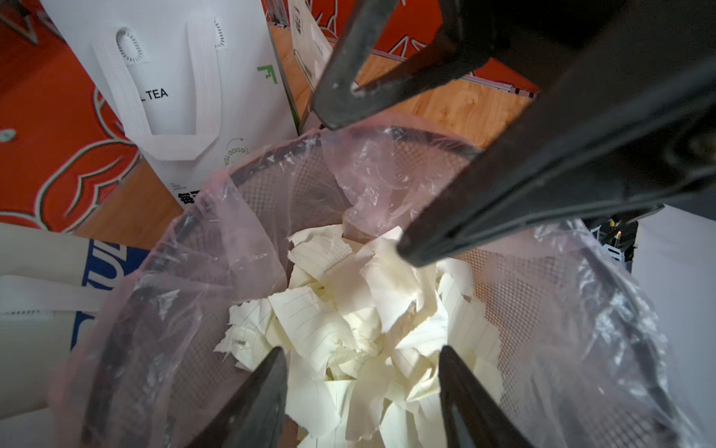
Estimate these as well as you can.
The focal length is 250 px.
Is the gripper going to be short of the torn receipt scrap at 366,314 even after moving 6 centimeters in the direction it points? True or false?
true

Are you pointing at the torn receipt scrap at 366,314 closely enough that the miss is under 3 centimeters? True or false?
false

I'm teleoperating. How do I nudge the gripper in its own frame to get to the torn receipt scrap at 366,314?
0.4 centimeters right / 7.0 centimeters down / 8.6 centimeters forward

